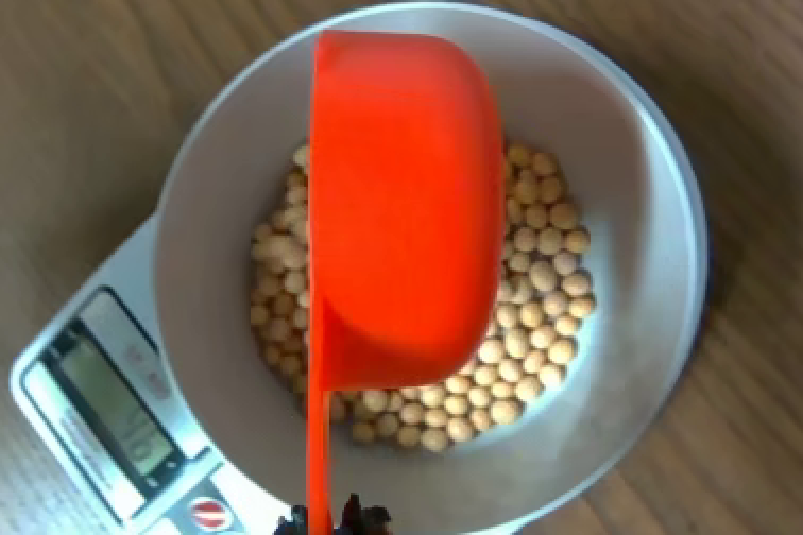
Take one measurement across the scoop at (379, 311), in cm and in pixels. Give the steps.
Physical size ≈ 2.6 cm
Edge pixels: (312, 311), (490, 313)
Size in the image = √((490 − 312)² + (313 − 311)²) = 178 px
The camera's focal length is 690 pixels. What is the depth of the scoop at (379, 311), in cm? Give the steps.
Distance = focal length × physical size ÷ size in the image = 690 × 2.6 ÷ 178 = 10.1 cm
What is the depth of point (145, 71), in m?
0.254
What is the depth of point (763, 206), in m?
0.206
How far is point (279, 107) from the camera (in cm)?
17.0
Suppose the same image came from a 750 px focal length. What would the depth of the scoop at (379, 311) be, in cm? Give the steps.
Distance = focal length × physical size ÷ size in the image = 750 × 2.6 ÷ 178 = 11.0 cm
